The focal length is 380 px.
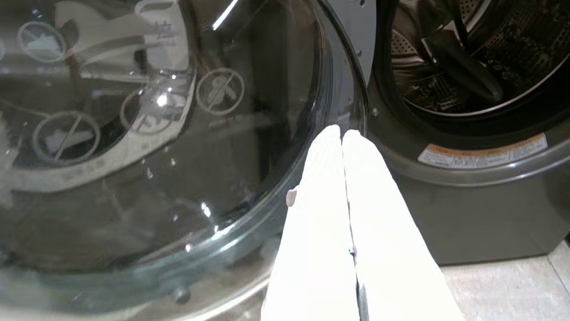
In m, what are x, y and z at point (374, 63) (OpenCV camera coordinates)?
(0.130, -0.140, 0.532)

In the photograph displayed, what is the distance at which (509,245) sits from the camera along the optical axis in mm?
803

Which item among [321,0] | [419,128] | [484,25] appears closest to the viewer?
[321,0]

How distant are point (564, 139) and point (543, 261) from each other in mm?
373

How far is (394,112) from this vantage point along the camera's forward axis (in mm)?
591

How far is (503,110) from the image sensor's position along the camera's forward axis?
0.688 metres

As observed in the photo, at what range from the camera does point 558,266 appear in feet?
2.775

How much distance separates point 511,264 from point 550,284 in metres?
0.090

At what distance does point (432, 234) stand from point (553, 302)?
0.330m

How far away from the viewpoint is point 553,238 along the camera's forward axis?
0.805m

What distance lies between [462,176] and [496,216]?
154mm

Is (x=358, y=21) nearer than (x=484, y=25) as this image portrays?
Yes

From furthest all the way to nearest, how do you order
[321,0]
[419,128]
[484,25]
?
[484,25]
[419,128]
[321,0]

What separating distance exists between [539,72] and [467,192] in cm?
28.3

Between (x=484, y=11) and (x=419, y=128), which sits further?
(x=484, y=11)

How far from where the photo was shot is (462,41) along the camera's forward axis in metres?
1.038

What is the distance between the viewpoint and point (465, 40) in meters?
1.038

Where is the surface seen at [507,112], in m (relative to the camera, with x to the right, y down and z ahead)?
(0.420, -0.091, 0.679)

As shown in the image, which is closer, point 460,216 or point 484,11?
point 460,216

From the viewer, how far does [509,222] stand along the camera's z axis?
29.41 inches

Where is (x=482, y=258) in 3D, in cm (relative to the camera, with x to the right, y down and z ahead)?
(45.4, 22.4, 82.7)

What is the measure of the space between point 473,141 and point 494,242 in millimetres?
288

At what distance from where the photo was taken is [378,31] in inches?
19.93
